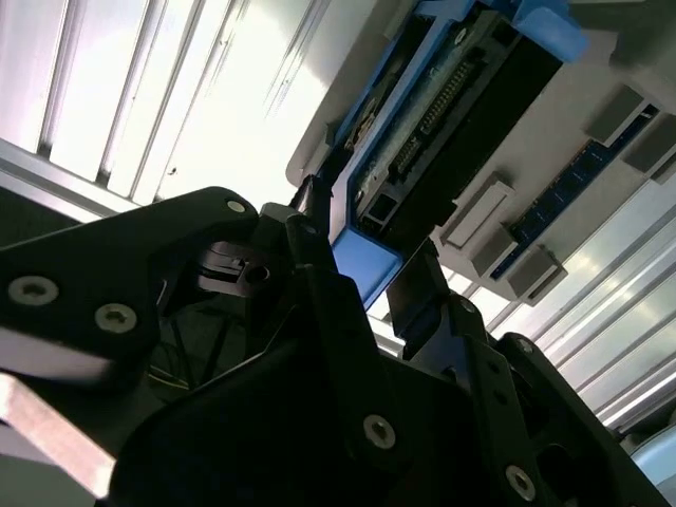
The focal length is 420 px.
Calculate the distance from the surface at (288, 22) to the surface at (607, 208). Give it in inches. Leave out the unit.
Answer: 9.6
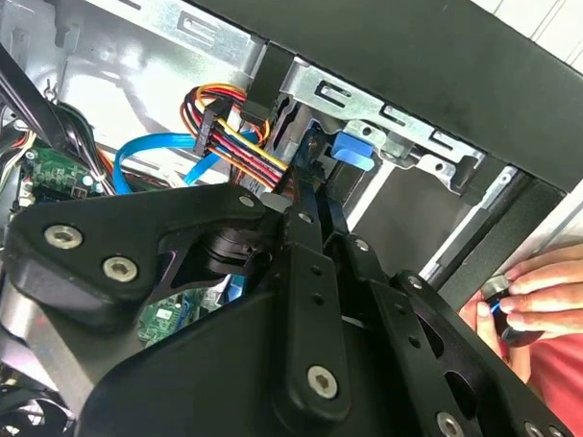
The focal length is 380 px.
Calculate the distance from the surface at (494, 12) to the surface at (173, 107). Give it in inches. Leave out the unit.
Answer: 9.8
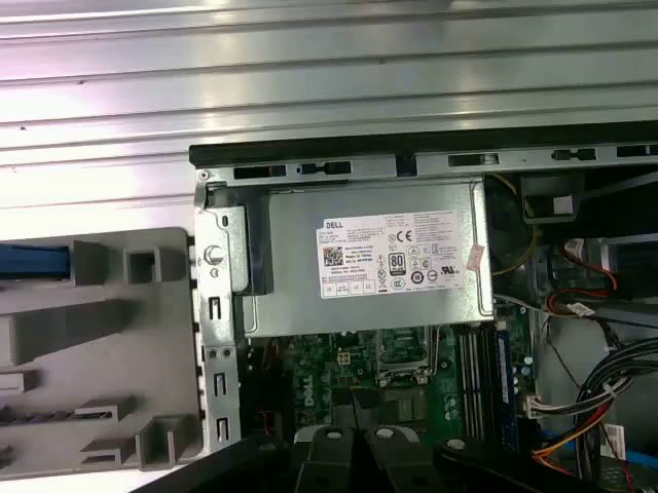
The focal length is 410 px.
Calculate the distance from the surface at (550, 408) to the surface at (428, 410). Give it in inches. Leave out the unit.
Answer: 3.8
